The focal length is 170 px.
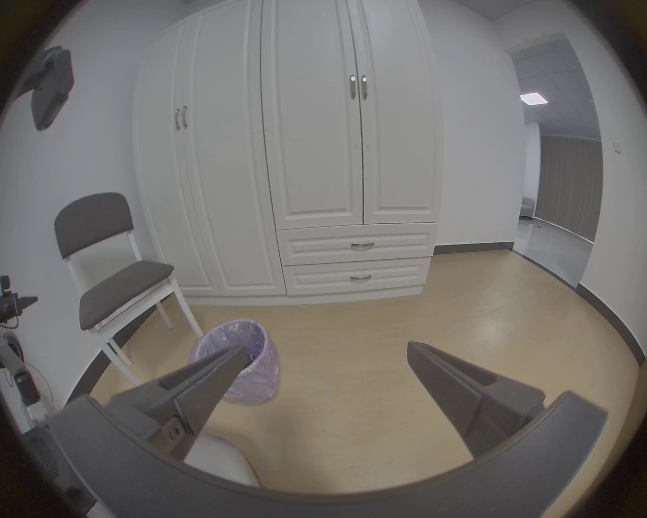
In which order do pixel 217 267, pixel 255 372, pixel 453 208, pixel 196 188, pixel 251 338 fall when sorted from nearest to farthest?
pixel 255 372 → pixel 251 338 → pixel 196 188 → pixel 217 267 → pixel 453 208

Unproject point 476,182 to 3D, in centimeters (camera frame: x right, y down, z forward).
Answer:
(136.6, -67.8, 116.3)

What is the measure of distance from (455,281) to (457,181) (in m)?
0.844

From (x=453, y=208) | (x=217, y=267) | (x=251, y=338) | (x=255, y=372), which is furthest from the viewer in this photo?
(x=453, y=208)

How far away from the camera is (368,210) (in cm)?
75.1

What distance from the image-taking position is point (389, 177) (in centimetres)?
68.9

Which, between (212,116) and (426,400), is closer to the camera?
(426,400)

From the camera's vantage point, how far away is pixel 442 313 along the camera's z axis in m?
0.815

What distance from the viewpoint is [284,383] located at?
1.838ft

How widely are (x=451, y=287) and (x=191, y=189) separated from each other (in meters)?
1.611

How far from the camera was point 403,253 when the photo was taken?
33.05 inches

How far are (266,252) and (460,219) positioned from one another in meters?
1.634

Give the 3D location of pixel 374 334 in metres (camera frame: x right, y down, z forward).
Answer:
(0.238, 0.346, 0.756)

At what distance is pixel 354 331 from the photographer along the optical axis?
78.4 centimetres

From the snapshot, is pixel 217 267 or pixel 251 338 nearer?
pixel 251 338

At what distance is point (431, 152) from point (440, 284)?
835 mm

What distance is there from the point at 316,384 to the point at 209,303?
2.766 ft

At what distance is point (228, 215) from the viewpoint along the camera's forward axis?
2.432 feet

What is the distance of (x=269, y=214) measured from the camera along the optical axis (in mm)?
750

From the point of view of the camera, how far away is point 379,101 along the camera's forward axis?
1.791 feet

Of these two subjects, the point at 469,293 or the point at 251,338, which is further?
the point at 469,293

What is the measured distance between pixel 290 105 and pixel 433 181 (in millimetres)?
703

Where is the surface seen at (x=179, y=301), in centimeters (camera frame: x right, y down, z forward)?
(-56.0, 16.5, 55.1)
